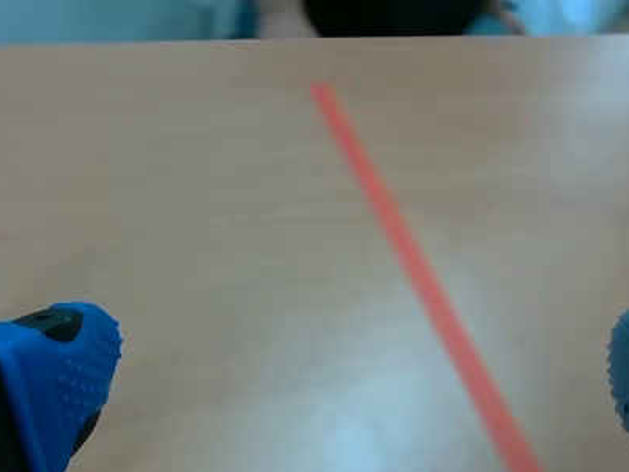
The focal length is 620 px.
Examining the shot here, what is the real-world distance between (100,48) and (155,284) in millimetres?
317

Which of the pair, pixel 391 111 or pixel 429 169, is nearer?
pixel 429 169

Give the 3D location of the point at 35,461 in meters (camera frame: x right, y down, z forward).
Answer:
(-0.042, 0.034, 0.089)

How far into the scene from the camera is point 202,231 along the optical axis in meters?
0.454

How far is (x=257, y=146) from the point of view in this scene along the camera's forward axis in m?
0.540

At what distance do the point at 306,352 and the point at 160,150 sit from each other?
0.747 feet

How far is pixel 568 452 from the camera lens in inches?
14.03

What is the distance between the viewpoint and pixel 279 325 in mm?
399

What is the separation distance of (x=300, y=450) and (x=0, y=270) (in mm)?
230

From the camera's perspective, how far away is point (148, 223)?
454 millimetres

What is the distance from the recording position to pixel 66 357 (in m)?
0.095

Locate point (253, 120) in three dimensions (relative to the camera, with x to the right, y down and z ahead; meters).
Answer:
(-0.055, -0.101, 0.567)

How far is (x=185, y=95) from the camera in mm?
582

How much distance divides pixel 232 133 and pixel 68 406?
18.40 inches

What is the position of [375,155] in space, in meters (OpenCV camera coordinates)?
(0.054, -0.069, 0.553)

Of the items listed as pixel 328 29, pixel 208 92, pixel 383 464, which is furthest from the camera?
pixel 328 29

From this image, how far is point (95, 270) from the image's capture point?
0.414m

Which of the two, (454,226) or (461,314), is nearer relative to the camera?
(461,314)

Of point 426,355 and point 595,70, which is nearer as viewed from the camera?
point 426,355

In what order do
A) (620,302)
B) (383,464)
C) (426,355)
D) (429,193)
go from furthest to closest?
(429,193) → (620,302) → (426,355) → (383,464)

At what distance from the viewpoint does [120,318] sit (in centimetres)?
38.7

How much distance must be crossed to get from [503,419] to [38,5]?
1.023 meters

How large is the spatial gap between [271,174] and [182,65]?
0.592ft
